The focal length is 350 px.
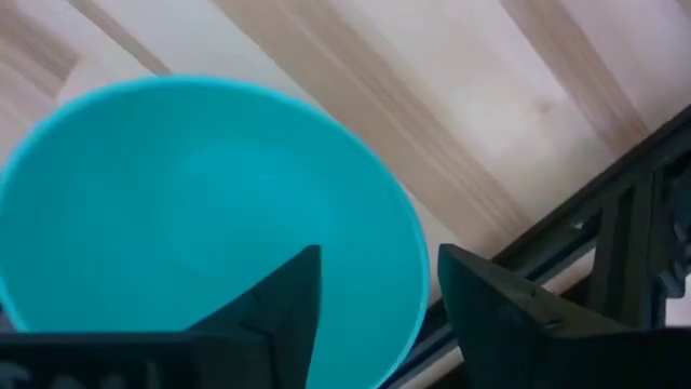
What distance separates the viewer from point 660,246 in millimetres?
146

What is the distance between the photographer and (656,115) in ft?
0.594

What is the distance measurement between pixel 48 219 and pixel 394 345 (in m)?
0.140

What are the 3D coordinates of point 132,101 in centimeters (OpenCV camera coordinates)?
(-6.8, -3.0, 10.9)

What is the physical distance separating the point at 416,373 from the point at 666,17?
0.763 ft

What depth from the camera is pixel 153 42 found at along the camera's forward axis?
0.529ft

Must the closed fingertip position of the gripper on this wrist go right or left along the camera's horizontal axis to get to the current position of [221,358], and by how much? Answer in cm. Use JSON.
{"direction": "left", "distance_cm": 2.6}

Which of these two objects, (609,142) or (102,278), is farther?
(609,142)

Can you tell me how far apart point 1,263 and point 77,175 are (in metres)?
0.035

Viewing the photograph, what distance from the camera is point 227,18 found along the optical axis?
15.8 centimetres

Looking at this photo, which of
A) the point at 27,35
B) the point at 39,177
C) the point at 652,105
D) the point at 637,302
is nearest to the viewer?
the point at 39,177

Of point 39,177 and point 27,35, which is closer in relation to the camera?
point 39,177

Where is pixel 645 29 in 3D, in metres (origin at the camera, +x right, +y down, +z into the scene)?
(0.142, -0.079, 0.165)

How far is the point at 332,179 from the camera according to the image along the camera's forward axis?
0.158 m

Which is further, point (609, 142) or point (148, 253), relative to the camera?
point (609, 142)

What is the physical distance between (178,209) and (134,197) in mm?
20

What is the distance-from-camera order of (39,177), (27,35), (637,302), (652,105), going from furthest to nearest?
(652,105), (27,35), (637,302), (39,177)

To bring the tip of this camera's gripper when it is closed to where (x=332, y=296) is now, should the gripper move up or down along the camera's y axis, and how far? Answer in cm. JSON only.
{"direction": "down", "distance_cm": 3.1}

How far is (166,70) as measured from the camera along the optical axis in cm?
16.6

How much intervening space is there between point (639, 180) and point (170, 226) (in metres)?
0.231

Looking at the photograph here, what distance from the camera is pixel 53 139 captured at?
10.7 cm

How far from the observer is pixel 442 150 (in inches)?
7.32

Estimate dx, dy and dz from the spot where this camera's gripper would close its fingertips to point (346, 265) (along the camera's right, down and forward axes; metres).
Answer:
(-0.011, 0.015, 0.059)

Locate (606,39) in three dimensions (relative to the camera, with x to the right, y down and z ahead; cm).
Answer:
(12.4, -7.5, 16.6)

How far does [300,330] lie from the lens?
78 mm

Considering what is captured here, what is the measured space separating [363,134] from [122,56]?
121mm

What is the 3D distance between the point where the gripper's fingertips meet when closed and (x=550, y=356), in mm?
58
